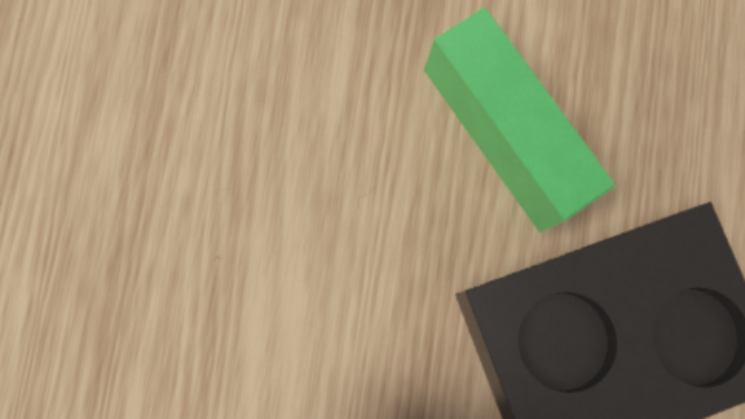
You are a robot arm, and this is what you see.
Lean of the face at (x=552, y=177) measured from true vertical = 90°
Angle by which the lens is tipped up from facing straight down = 11°
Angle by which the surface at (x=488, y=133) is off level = 90°
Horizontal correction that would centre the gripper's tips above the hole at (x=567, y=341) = 80mm
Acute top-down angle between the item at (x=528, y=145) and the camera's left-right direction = 56°
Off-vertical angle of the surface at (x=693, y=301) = 90°
